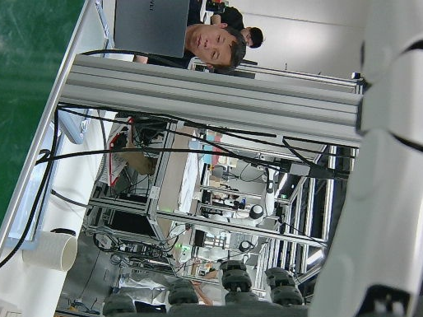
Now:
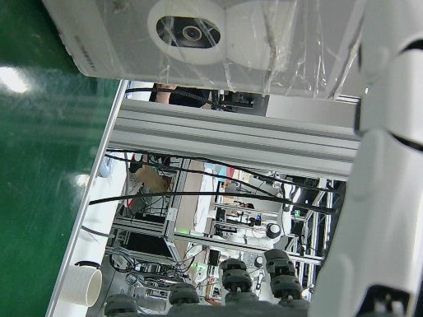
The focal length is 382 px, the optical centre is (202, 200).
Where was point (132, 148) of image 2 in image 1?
[95, 104]
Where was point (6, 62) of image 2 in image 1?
out of view
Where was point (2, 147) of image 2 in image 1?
out of view
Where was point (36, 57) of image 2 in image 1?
out of view
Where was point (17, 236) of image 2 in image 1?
out of view
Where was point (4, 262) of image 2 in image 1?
out of view
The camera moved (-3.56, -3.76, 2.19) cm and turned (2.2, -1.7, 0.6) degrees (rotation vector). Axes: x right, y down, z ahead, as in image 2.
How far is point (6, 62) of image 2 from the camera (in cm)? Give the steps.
In image 1: out of view, so can't triangulate
Depth by eye ≈ 17.8 cm
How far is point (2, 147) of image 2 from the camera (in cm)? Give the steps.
In image 1: out of view, so can't triangulate
Depth by eye ≈ 18.6 cm
